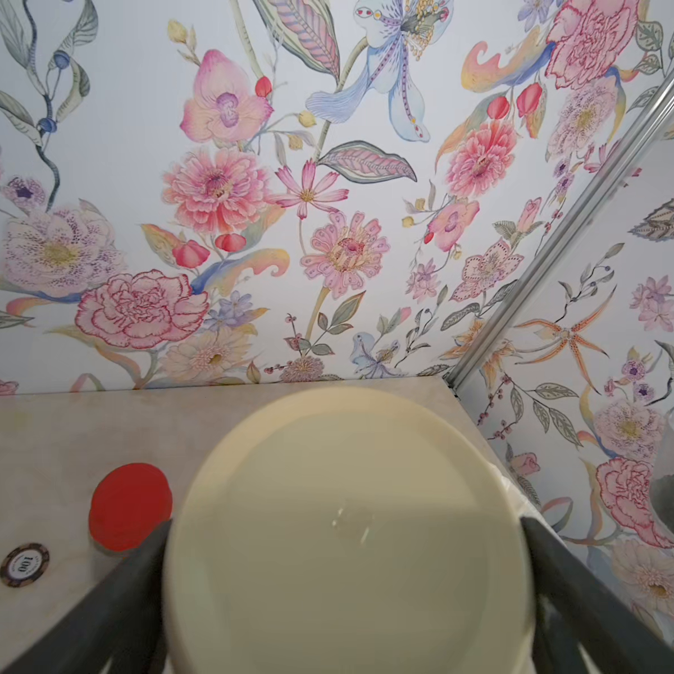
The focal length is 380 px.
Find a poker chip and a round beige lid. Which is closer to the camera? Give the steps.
Poker chip: at (25, 563), depth ≈ 39.6 cm
Round beige lid: at (354, 461), depth ≈ 9.7 cm
Comparison: 9.7 < 39.6
Closer: round beige lid
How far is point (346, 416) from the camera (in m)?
0.105
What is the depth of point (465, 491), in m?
0.094
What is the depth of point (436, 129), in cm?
53.4
